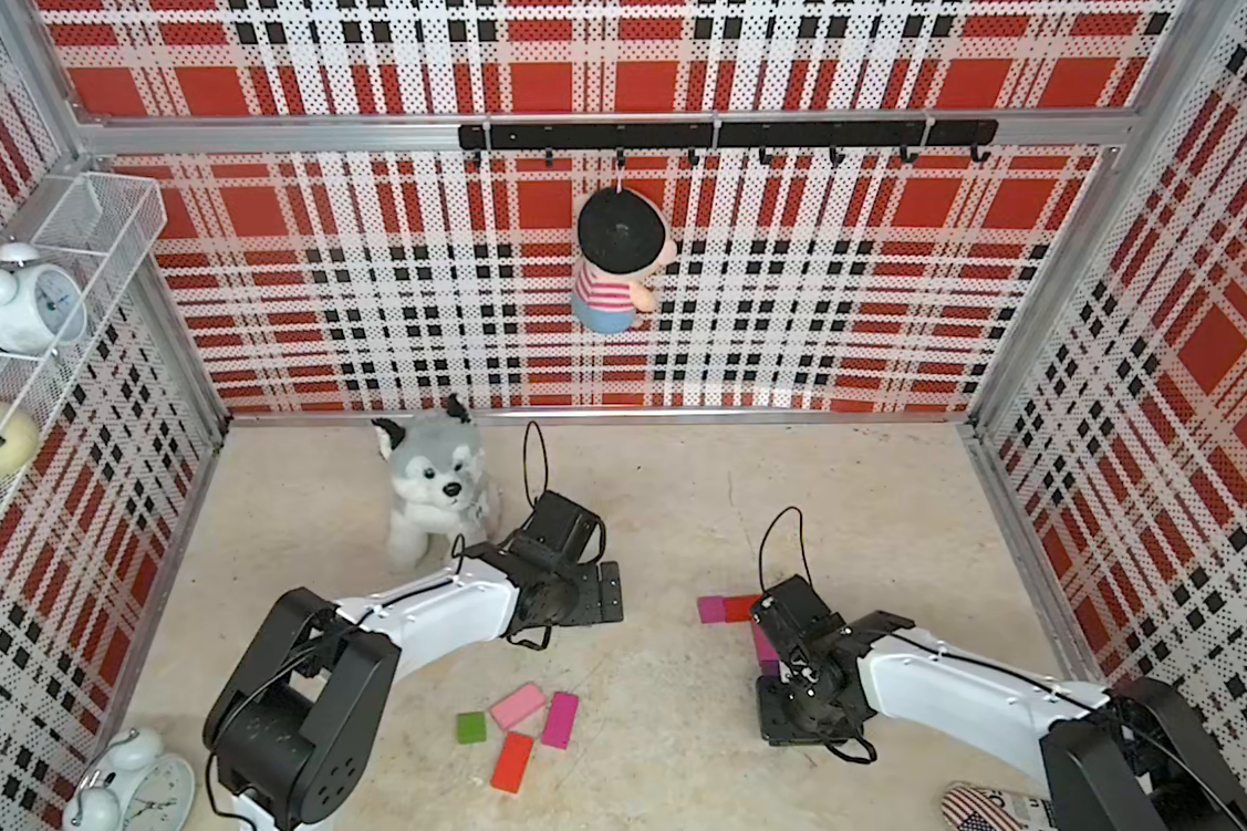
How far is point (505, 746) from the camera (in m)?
0.901
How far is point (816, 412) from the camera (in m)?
1.286
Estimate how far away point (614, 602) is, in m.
0.889
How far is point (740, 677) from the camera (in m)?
0.968
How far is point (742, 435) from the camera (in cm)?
122.7
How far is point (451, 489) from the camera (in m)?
0.943
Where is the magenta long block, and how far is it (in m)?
(561, 717), 0.934 m
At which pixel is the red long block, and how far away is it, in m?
(516, 751), 0.901 m
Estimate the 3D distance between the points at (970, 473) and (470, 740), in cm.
80.9
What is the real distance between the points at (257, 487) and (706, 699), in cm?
68.9
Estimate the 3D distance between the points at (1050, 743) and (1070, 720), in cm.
2.8
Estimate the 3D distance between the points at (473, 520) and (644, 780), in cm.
36.6
